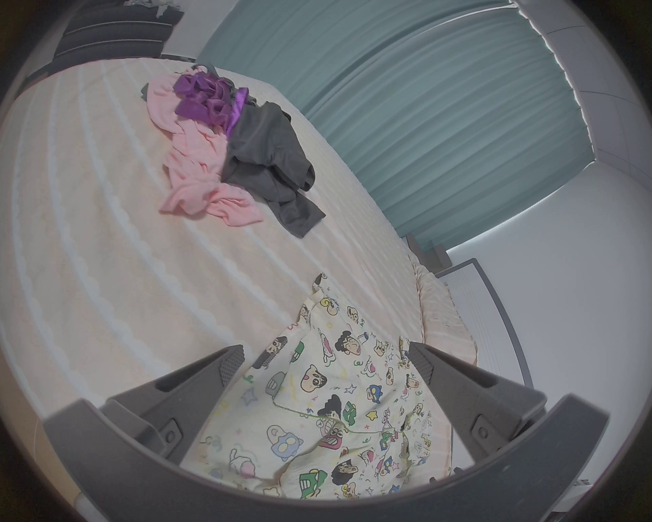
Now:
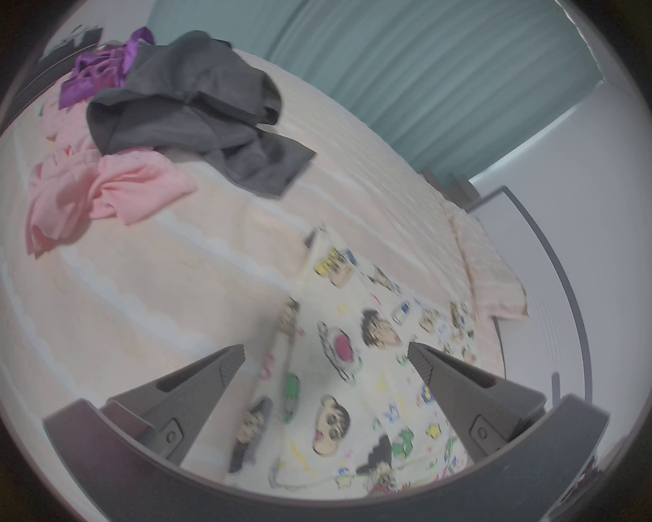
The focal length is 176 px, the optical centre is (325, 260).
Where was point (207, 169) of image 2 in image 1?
[268, 211]
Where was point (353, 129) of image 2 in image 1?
[355, 195]
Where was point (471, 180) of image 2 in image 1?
[447, 251]
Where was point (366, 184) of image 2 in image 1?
[352, 240]
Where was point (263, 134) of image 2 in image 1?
[298, 196]
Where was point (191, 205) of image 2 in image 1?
[260, 228]
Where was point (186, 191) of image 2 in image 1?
[259, 220]
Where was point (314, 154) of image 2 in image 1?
[324, 216]
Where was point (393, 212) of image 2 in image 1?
[366, 263]
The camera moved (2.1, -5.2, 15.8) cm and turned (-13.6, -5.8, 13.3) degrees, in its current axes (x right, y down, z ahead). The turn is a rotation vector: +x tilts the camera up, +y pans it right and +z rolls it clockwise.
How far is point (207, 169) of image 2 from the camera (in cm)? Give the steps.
Same point in image 1: (268, 211)
Lens distortion: too large to triangulate
Depth by eye ≈ 15.9 cm
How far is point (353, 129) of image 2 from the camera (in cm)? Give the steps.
Same point in image 1: (355, 195)
Lens distortion: too large to triangulate
Depth by eye ≈ 57.3 cm
